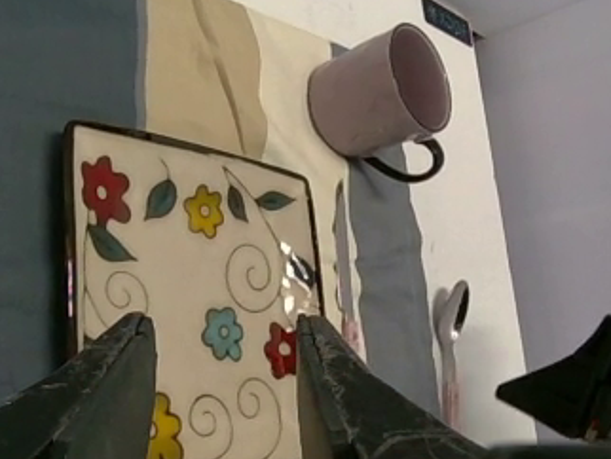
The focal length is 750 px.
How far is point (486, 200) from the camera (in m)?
0.823
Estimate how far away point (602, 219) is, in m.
0.822
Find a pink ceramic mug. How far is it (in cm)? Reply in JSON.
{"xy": [382, 93], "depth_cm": 56.2}
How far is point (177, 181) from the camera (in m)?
0.472
